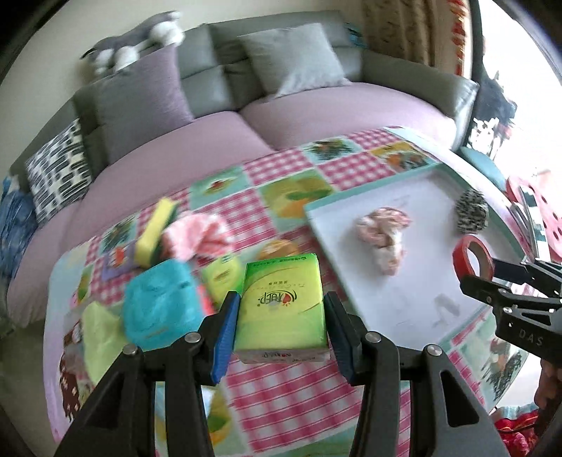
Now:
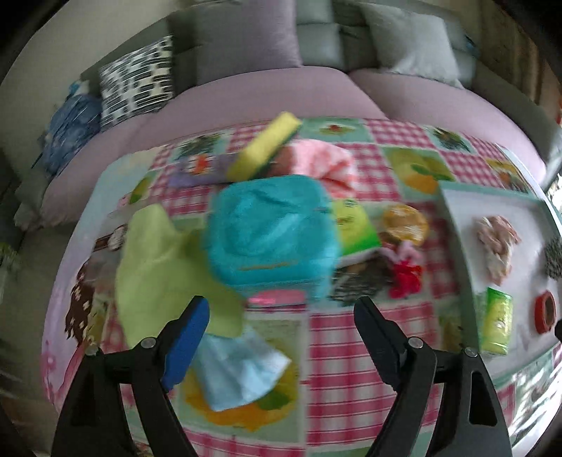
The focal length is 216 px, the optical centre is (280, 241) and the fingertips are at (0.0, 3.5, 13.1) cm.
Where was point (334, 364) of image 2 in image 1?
[248, 386]
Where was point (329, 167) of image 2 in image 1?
[203, 234]
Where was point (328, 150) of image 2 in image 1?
[198, 221]
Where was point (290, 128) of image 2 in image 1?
[168, 211]
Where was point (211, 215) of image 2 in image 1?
[123, 304]
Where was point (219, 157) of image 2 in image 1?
[131, 245]
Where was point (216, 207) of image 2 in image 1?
[125, 297]
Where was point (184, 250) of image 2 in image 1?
[121, 330]
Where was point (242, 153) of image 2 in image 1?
[139, 244]
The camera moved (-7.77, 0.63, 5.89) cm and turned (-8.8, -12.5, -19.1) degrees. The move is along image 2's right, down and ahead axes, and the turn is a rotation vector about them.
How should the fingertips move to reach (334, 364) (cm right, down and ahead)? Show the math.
Same point in image 1: (248, 386)
Lens distortion: too large to triangulate
Estimated depth ≈ 15.5 cm
Right of the camera ≈ 4.6 cm
Down from the camera ≈ 10.1 cm
From the fingertips = (right, down, depth) − fingertips = (4.6, 10.1, 15.5) − (0.0, 3.5, 13.1) = (4.6, 6.6, 2.4) cm
Between the fingers? no
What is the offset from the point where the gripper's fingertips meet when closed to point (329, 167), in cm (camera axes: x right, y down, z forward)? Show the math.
Same point in image 1: (203, 234)
Lens distortion: too large to triangulate
Estimated depth ≈ 21.9 cm
Right of the camera ≈ 5.4 cm
Down from the camera ≈ -8.0 cm
From the fingertips = (right, down, depth) − fingertips = (5.4, -8.0, 21.9) − (0.0, 3.5, 13.1) = (5.4, -11.5, 8.8) cm
Between the fingers? no
